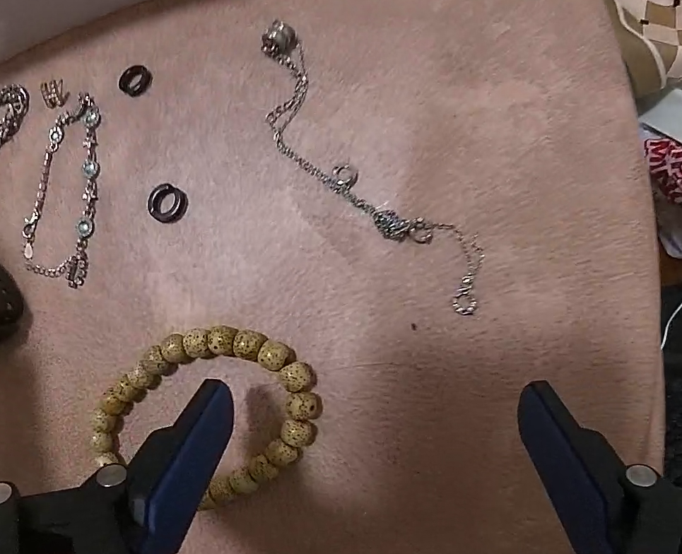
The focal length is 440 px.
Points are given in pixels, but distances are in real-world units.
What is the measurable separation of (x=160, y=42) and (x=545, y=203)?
0.534 feet

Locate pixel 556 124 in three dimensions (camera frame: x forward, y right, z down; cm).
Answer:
(13.7, 7.7, -5.5)

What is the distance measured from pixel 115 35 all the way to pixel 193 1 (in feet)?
0.128

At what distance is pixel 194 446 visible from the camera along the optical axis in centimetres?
8.8

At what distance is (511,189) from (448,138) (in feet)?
0.090

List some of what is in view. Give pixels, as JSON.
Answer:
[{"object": "thin bracelet", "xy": [68, 186]}, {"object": "long chain", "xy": [372, 208]}, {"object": "small ring", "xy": [54, 92]}, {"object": "wooden bead bracelet", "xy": [230, 349]}]

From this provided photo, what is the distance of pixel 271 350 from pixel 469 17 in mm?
143

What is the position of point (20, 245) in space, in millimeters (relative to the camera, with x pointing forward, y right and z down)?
(147, -136, -12)

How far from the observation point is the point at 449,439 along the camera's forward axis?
0.129 m

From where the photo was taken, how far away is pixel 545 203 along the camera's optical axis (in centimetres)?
13.4

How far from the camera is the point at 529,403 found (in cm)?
9.9

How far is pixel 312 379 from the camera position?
0.439ft

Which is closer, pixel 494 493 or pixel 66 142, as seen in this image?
pixel 494 493

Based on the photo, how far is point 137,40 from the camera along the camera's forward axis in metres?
0.152

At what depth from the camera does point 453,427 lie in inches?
5.10

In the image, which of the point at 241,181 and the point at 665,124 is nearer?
the point at 241,181

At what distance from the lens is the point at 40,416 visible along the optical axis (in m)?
0.139

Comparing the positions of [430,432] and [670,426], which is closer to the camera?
[430,432]
